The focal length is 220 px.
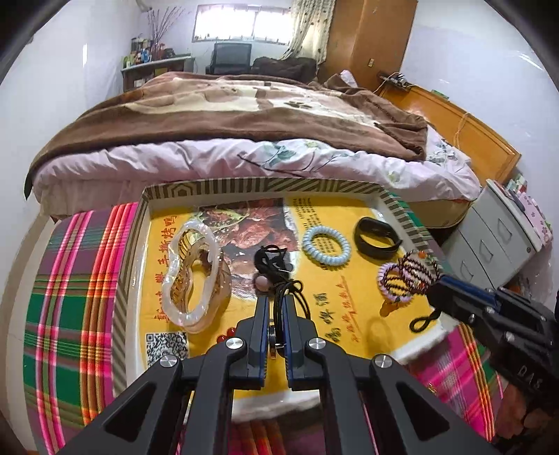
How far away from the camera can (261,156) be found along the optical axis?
1.558 feet

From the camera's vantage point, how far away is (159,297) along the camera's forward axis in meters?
0.168

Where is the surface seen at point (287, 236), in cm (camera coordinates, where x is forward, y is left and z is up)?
(23.5, -1.2, 0.9)

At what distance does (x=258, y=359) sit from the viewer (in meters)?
0.073

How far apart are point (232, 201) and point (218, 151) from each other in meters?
0.266

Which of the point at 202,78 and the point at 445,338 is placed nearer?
the point at 445,338

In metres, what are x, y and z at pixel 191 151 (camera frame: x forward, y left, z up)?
(0.443, 0.200, 0.220)

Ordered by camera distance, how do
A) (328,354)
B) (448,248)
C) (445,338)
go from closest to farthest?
(328,354), (445,338), (448,248)

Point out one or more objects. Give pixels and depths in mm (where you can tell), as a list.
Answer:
- bed [245,105]: 705 mm
- pale blue coil bracelet [326,245]
- black hair tie [273,261]
- plaid cloth [70,280]
- black cord necklace [287,288]
- bagged bangle [196,277]

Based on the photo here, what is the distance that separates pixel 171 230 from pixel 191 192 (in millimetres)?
52

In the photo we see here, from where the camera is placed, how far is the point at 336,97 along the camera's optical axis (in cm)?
124.9

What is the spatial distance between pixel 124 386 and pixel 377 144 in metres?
0.906

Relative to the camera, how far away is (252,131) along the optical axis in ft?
1.743

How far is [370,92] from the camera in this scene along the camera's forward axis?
1253 millimetres

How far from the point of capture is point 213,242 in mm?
167

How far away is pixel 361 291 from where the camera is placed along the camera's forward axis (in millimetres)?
203

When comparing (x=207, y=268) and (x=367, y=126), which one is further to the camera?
(x=367, y=126)

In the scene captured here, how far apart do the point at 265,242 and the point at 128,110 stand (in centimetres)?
71.1
